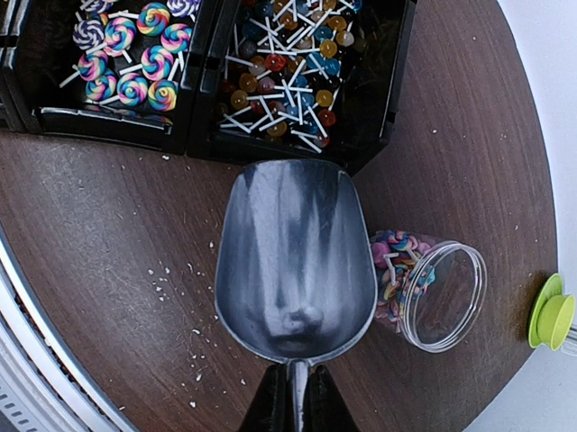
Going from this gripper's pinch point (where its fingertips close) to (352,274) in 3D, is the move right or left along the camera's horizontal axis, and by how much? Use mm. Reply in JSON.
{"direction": "right", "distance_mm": 21}

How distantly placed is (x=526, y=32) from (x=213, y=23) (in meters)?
0.523

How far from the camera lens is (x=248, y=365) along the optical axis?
0.819 feet

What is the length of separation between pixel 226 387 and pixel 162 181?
0.620 ft

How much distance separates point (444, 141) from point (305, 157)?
19.1 cm

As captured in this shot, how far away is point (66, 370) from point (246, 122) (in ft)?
0.870

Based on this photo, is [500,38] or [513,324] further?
[513,324]

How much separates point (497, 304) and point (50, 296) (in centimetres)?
54.1

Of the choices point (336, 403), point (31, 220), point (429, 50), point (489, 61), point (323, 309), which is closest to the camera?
point (336, 403)

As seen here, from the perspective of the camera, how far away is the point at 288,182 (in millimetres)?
137

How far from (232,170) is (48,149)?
152mm

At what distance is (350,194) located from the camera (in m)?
0.136

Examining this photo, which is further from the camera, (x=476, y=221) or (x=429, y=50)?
(x=476, y=221)

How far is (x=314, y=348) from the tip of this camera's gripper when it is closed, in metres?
0.012

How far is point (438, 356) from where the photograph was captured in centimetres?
33.7

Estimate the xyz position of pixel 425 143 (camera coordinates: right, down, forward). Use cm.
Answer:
(14.0, -7.4, 29.6)

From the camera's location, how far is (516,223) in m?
0.374

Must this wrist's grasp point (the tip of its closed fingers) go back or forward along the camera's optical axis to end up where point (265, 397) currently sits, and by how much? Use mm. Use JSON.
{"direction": "back", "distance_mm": 22}

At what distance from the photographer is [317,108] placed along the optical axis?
225 millimetres

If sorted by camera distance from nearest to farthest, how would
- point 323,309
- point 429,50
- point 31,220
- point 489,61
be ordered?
point 323,309
point 31,220
point 429,50
point 489,61

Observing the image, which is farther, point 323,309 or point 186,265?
point 186,265

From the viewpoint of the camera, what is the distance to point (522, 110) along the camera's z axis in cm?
37.0

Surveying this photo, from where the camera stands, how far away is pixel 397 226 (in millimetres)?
290

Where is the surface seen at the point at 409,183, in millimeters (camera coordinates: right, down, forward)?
(117, -31, 292)

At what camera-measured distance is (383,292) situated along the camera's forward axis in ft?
0.745

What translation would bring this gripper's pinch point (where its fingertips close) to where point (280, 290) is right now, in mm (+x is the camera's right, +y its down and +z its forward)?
(-6, -27, 18)

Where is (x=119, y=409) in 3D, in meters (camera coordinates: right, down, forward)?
(-0.160, 0.180, 0.210)
